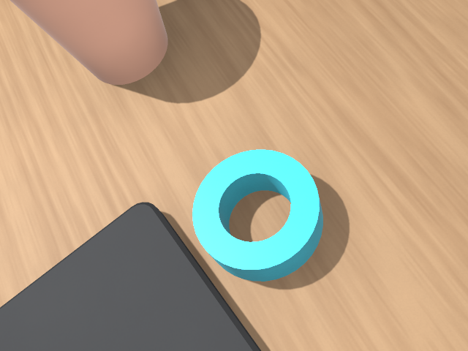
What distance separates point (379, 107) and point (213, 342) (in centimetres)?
13.5

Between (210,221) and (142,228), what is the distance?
0.036m

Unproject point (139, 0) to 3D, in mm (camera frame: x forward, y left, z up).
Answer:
(254, 47, 86)

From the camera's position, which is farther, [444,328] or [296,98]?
[296,98]

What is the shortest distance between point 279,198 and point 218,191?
0.103 ft

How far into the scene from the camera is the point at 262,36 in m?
0.288

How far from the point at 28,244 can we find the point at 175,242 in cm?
8.6

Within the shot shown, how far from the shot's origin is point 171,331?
21.6 centimetres

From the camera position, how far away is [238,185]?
0.237 meters

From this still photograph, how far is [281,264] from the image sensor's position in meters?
0.212

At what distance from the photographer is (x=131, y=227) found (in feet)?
0.795

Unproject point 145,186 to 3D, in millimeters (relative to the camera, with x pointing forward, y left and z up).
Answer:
(264, 45, -6)

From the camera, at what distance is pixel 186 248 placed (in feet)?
0.766

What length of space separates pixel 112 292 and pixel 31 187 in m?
0.088

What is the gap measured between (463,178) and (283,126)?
87mm

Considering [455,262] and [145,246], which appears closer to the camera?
[455,262]

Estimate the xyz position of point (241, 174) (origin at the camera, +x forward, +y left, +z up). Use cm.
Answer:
(23.2, -0.3, 0.0)

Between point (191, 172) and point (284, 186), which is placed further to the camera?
point (191, 172)

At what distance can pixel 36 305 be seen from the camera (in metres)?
0.236

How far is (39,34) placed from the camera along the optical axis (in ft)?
1.091

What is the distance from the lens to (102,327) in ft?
0.736

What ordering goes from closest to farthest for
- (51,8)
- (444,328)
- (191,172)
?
(444,328) < (51,8) < (191,172)

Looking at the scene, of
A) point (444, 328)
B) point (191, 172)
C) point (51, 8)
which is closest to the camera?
point (444, 328)
